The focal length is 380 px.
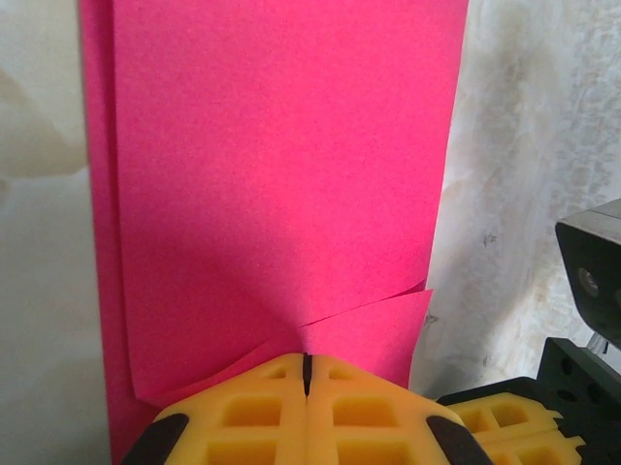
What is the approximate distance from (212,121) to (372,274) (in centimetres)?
6.2

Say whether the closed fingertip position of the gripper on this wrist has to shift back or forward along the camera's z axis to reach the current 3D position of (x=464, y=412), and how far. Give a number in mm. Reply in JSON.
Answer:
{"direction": "forward", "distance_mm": 39}

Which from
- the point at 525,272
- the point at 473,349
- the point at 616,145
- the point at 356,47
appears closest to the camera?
the point at 356,47

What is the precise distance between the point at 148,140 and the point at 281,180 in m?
0.03

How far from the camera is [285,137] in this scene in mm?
78

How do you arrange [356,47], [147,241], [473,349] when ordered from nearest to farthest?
[147,241] → [356,47] → [473,349]

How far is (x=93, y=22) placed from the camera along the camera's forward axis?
0.172 ft

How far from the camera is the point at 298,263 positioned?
0.09m

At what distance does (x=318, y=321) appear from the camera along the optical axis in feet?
0.32

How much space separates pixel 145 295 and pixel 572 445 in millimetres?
126

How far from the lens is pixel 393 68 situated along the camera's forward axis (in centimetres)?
9.7

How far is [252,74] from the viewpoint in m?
0.07

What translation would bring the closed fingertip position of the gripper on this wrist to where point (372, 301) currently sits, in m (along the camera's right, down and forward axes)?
(0.019, -0.015, 0.016)

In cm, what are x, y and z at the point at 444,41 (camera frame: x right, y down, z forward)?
(4.1, -5.7, 11.1)

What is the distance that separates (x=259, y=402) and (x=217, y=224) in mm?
34

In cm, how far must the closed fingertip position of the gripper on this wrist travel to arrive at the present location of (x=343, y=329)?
1.6

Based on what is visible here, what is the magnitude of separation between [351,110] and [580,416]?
122 millimetres

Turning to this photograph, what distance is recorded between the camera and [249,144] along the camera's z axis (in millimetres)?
73

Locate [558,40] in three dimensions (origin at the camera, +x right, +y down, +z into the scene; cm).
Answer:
(12.3, -9.5, 18.3)

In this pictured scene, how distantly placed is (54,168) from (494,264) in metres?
0.18

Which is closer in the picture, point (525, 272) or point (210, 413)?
point (210, 413)

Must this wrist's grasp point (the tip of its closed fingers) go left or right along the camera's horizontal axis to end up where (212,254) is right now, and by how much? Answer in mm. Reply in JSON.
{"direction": "left", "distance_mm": 18}

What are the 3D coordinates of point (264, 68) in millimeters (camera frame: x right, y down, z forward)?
(-7, -32, 72)

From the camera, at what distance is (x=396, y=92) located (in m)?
0.10

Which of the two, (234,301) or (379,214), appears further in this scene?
(379,214)

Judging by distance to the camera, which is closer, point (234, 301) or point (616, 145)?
point (234, 301)

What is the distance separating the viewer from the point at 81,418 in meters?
0.06
